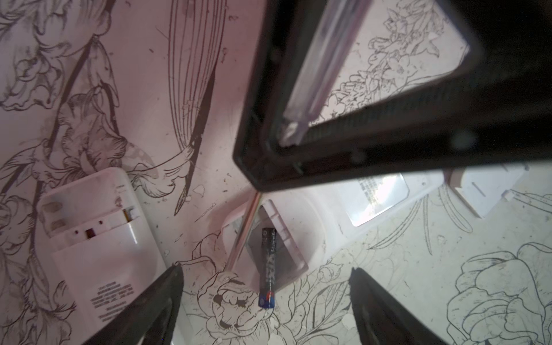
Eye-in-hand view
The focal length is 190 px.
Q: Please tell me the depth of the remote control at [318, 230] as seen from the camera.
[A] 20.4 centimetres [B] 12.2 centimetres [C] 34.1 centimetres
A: B
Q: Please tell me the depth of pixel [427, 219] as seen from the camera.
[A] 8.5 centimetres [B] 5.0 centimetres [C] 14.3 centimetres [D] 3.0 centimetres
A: C
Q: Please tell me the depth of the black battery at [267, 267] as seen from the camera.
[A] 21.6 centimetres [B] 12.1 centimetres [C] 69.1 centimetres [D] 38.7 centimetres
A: B
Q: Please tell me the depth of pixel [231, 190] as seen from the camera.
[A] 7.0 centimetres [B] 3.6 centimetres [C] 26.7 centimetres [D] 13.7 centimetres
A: D
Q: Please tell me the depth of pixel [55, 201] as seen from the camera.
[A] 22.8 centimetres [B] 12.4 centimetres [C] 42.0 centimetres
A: B
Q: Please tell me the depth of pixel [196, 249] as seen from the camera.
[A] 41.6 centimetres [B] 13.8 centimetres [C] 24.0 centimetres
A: B
